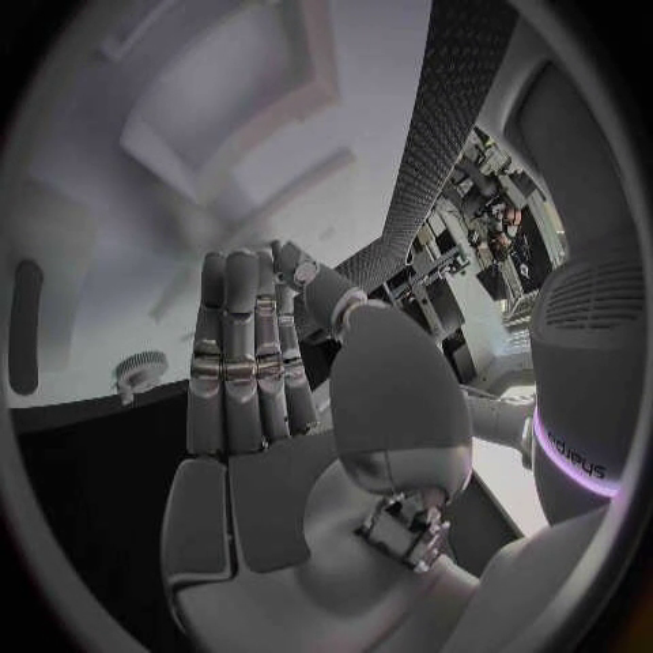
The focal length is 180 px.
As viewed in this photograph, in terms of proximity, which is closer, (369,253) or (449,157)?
(449,157)

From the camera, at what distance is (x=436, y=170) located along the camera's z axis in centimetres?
16.3

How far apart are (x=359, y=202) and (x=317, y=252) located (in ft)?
0.196

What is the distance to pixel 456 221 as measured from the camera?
221.6cm

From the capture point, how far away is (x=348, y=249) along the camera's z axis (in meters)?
0.227

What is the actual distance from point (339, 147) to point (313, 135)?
0.022 metres

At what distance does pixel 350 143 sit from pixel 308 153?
1.16 inches

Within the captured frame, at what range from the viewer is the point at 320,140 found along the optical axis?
80 mm

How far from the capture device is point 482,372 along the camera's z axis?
253.2cm

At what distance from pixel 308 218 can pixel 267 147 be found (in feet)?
0.209

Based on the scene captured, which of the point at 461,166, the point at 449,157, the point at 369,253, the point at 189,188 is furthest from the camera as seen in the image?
the point at 461,166

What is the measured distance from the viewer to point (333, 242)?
0.189 meters

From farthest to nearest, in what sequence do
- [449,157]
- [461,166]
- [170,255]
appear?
1. [461,166]
2. [449,157]
3. [170,255]

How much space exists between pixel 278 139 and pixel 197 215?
52mm

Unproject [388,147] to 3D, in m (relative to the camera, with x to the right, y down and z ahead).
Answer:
(0.049, -0.105, 0.104)

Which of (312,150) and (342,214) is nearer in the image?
(312,150)

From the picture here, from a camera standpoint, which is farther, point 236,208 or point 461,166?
point 461,166

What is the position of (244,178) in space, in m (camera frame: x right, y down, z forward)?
(-0.039, -0.059, 0.076)

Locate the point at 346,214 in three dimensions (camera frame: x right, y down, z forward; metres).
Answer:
(0.023, -0.082, 0.155)

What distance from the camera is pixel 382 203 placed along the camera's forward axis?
0.563ft

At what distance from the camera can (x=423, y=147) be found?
0.121 m

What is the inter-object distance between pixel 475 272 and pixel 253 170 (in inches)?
134.54

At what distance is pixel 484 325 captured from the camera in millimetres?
2367
